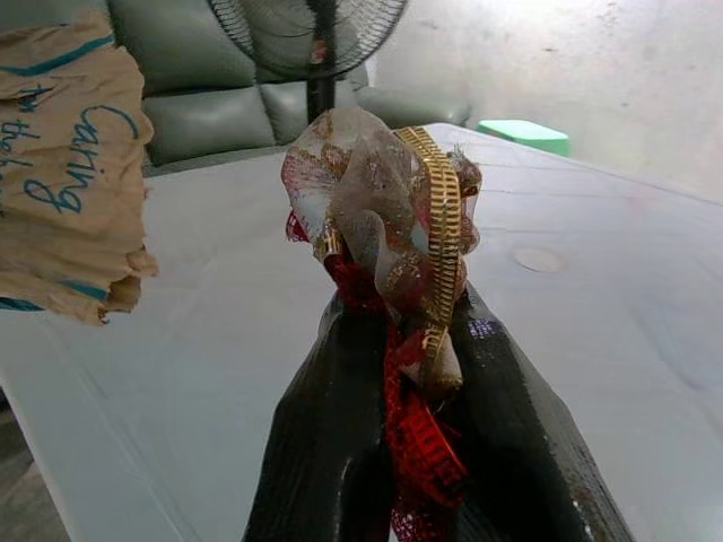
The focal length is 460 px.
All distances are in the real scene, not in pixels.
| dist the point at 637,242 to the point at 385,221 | 492 mm |
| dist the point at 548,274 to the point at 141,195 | 334 mm |
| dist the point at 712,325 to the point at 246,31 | 833 mm |
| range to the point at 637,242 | 470 mm |
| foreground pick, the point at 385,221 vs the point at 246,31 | the point at 385,221 |
